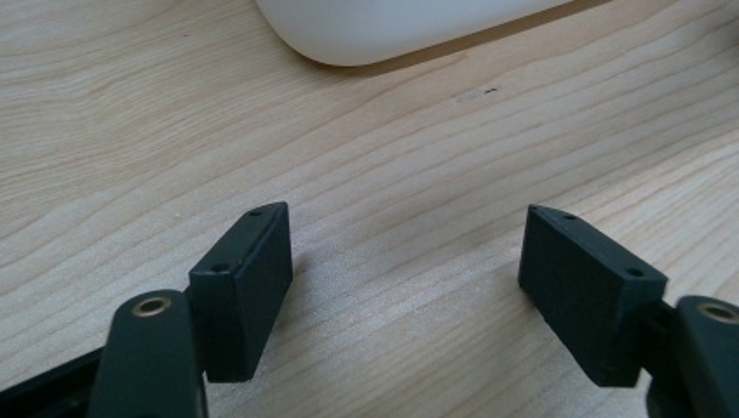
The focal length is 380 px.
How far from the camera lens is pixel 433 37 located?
0.448 ft

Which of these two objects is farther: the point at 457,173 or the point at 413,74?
the point at 413,74

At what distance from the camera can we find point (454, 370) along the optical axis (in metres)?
0.093

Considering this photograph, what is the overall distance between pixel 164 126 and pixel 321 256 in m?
0.076

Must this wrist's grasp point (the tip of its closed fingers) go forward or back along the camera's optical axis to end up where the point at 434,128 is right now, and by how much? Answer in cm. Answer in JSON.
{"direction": "forward", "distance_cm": 2.0}

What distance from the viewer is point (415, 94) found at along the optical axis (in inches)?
5.53

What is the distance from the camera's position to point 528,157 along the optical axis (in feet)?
0.414

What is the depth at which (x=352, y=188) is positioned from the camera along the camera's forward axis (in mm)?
120

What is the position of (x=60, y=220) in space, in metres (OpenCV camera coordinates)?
(-0.093, 0.004, 0.113)

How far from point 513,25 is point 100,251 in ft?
0.576

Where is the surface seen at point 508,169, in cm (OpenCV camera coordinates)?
(4.6, -1.3, 12.4)

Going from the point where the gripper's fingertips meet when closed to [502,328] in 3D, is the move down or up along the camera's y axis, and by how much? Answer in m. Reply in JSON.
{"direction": "down", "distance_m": 0.025}

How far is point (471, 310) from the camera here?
101 millimetres

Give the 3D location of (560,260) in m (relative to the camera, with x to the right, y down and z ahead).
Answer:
(0.039, 0.011, 0.077)

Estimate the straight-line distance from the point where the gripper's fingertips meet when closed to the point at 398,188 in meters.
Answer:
0.015

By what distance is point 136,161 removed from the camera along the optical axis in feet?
0.408

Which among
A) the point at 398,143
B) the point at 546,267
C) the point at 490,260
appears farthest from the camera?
the point at 398,143

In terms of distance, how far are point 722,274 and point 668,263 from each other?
0.046ft

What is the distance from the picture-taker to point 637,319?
0.206 feet

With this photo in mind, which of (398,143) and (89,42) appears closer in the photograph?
(398,143)

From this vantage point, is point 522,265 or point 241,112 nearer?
point 522,265

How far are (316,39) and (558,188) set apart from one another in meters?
0.093

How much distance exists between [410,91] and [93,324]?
123mm

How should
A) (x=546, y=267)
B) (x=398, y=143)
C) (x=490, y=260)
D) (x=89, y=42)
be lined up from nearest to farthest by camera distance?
(x=546, y=267) → (x=490, y=260) → (x=398, y=143) → (x=89, y=42)

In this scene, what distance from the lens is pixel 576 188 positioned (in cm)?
12.0

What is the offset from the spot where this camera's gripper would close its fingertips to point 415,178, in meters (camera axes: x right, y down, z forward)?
(0.005, -0.016, 0.009)
